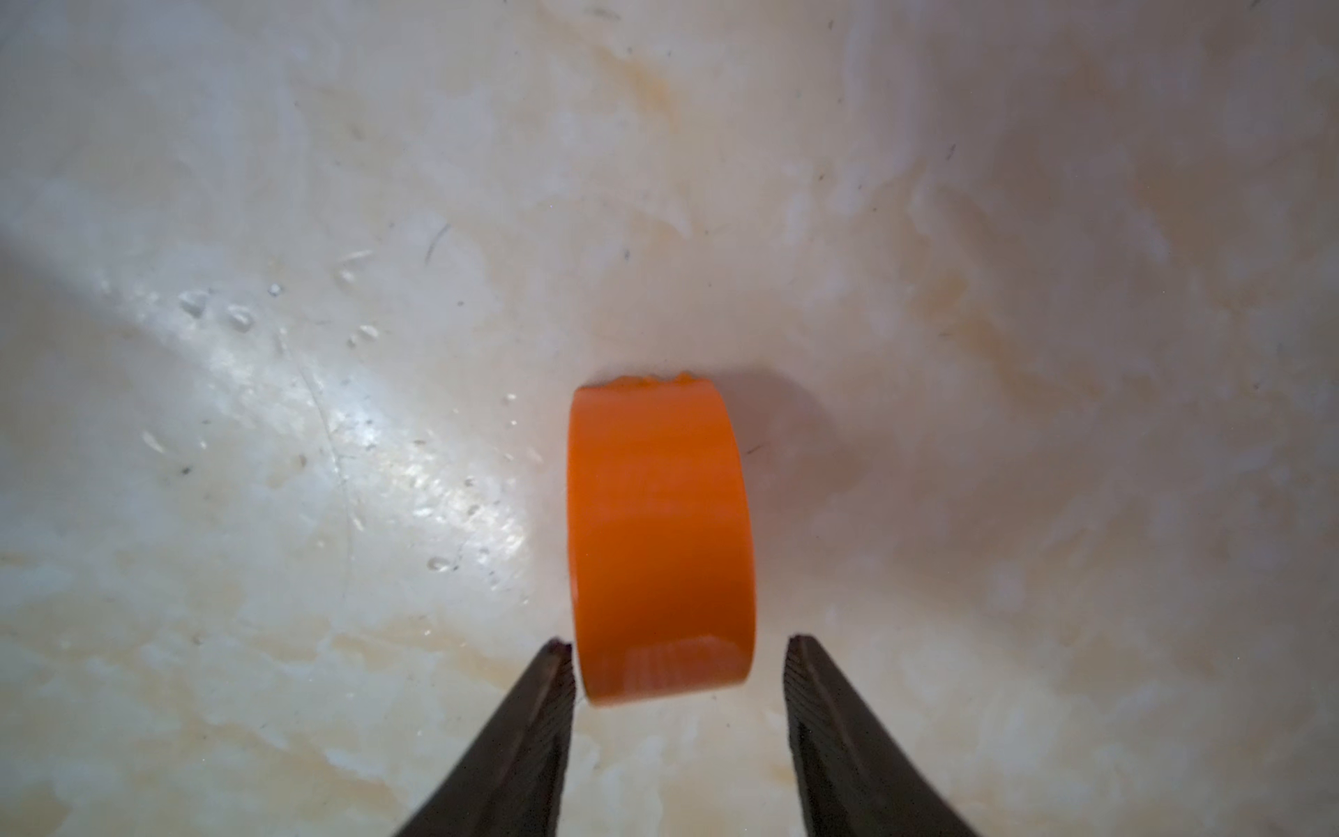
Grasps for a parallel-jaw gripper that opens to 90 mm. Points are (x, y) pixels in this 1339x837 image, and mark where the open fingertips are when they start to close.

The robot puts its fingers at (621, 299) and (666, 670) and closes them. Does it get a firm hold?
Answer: Yes

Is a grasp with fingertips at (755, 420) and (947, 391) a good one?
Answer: No

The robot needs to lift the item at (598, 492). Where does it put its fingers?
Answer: [[527, 516], [768, 492]]

